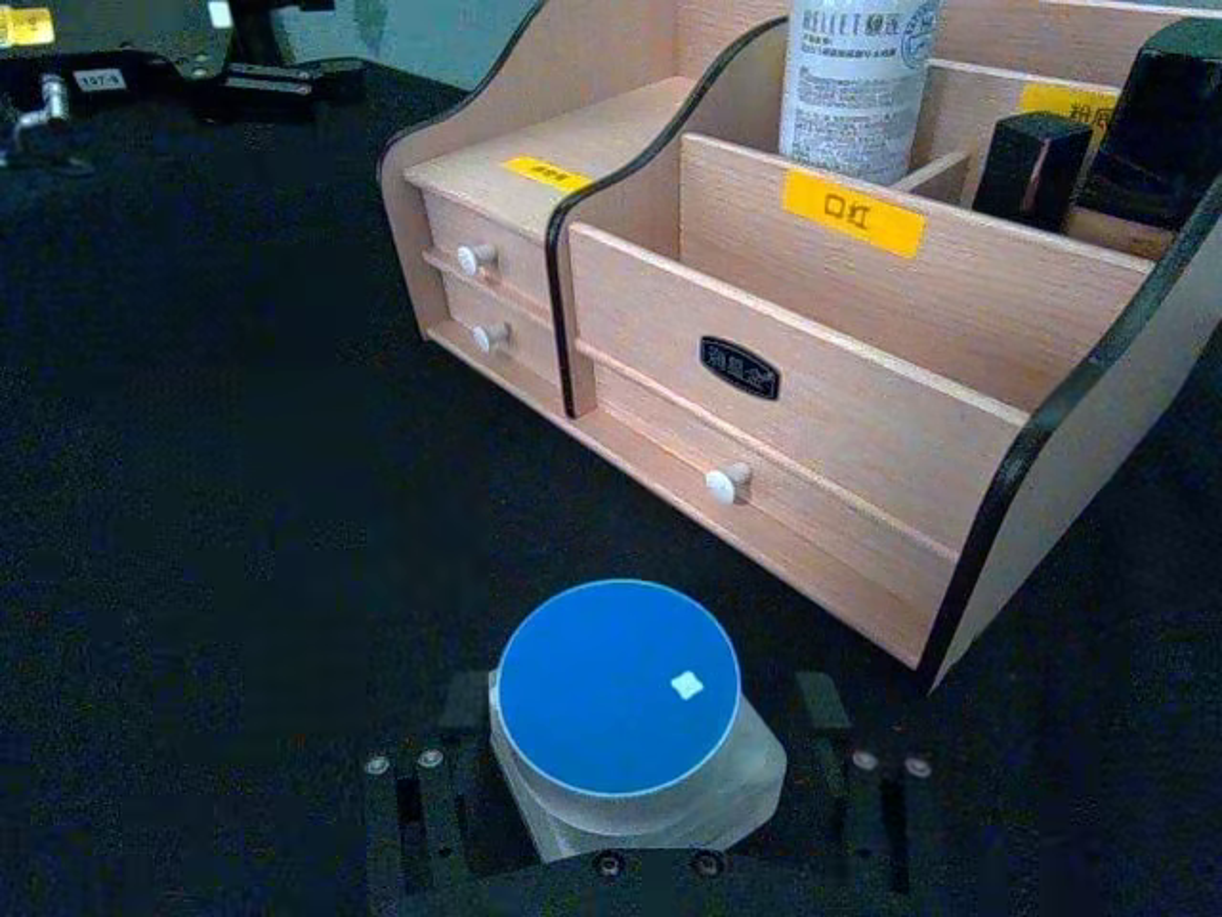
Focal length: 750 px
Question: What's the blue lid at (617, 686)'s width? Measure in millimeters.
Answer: 53 millimeters

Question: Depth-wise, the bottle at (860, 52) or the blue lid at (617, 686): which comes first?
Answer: the blue lid

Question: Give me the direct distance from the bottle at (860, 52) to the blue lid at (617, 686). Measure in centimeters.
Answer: 19.4 centimeters

